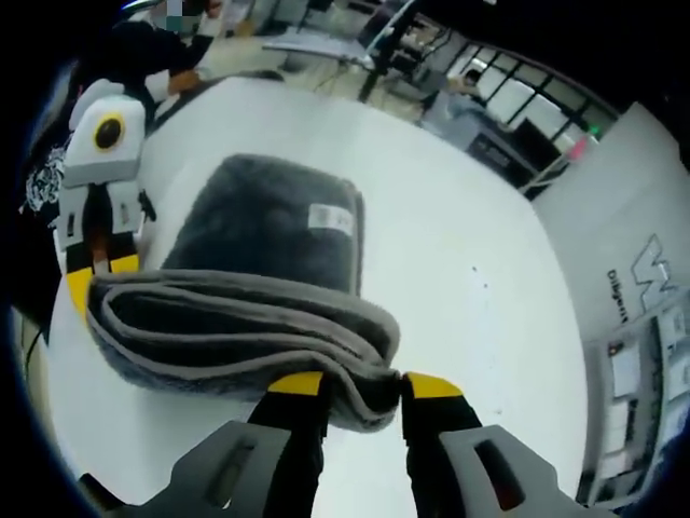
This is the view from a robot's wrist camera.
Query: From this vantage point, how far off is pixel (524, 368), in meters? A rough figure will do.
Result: approximately 0.29 meters
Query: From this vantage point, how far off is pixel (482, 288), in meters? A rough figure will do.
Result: approximately 0.33 meters
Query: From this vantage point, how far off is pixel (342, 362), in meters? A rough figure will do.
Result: approximately 0.10 meters
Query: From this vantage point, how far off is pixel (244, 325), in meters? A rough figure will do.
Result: approximately 0.11 meters
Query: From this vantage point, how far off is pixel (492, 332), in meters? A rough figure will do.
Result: approximately 0.29 meters
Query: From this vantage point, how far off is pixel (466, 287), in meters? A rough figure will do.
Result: approximately 0.31 meters
